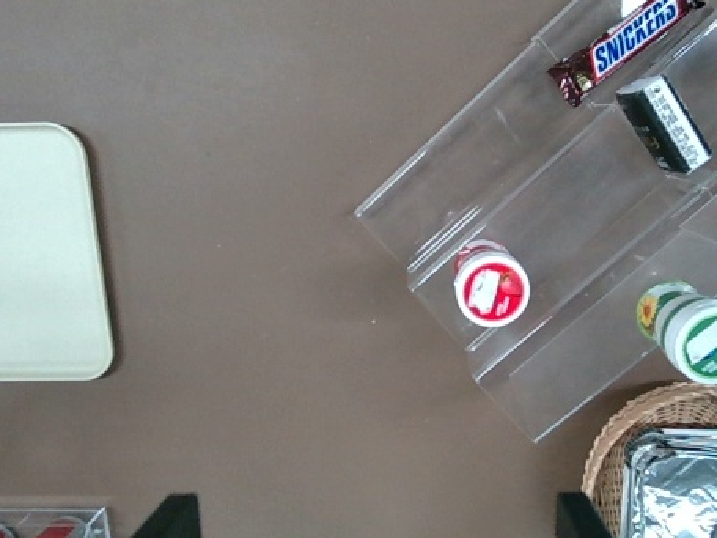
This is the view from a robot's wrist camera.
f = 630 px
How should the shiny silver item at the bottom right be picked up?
Grip it gently, because the thin foil-like wrapping could tear or crumple.
Tell me the distance from the viewpoint to the basket at 714,516. (Unit: m)
0.566
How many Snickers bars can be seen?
There is one Snickers bar.
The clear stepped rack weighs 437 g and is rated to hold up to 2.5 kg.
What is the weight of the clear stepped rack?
The clear stepped rack weighs 437 g.
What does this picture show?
A brownish-grey surface seen from above holds a clear stepped rack with a chocolate bar, a small dark box and white-capped containers, along with a pale board and a woven basket with something shiny and silver in it.
